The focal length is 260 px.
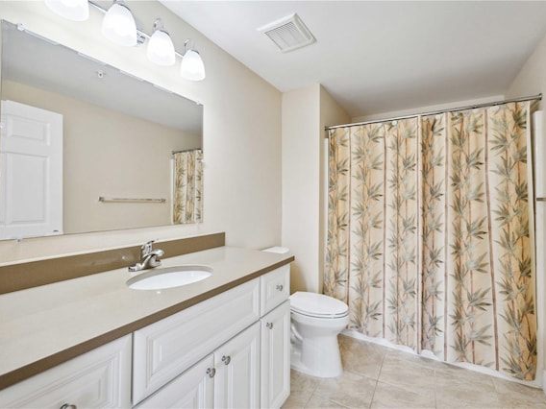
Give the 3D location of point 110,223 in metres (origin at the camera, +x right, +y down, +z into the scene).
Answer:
(-0.73, 0.08, 1.16)

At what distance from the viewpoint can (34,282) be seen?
2.96ft

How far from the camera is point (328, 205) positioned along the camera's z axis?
94.7 inches

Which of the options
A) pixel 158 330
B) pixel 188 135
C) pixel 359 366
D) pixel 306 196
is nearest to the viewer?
pixel 158 330

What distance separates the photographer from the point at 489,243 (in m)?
1.79

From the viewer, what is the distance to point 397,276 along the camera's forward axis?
210 cm

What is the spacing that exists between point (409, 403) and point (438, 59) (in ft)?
7.68

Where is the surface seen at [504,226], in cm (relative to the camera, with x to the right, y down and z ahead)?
(159, 15, 176)

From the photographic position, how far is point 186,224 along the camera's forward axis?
4.92 ft

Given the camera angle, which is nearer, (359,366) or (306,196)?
(359,366)

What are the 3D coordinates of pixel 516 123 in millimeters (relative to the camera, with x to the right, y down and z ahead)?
(1653, -551, 1734)

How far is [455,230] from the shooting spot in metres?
1.91

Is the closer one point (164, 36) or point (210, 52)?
point (164, 36)

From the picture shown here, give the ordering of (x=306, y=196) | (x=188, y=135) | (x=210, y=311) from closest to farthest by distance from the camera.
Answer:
(x=210, y=311) < (x=188, y=135) < (x=306, y=196)

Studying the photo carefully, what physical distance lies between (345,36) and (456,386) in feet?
7.88

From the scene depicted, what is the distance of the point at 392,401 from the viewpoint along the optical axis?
155cm

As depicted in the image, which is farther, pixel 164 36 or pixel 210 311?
pixel 164 36

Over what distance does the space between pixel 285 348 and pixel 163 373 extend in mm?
790

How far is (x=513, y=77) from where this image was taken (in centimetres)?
214

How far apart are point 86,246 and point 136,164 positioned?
430mm

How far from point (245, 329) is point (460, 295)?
169cm

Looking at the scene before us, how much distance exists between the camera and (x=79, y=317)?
2.21 ft

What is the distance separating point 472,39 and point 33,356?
253 cm
